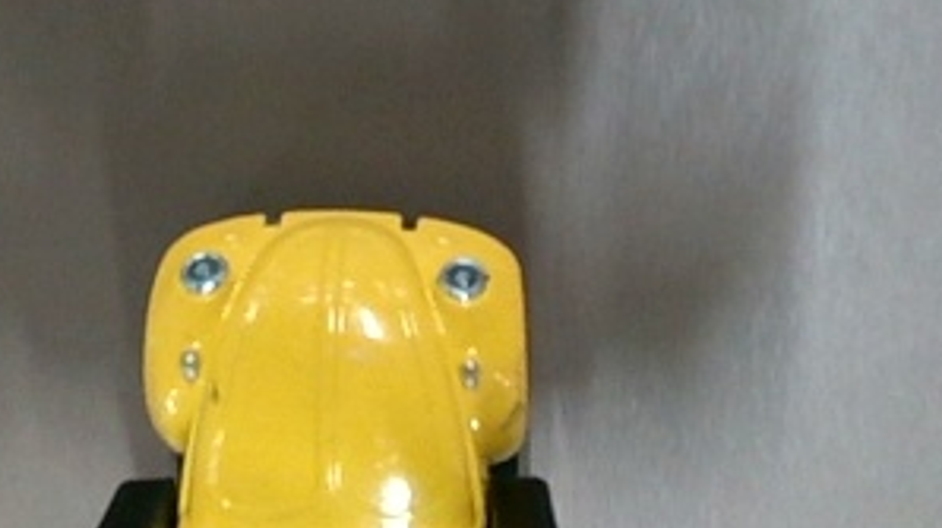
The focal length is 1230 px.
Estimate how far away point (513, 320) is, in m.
0.142
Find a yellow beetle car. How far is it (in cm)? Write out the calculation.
Position in the image: (333, 362)
Edges: (178, 527), (485, 527)
Apparent size = 485 − 178 = 307 px
Actual size ≈ 3.3 cm
Distance = focal length × actual size ÷ apparent size = 1230 × 3.3 ÷ 307 = 13.2 cm
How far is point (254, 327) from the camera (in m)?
0.136
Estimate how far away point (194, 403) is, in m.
0.139
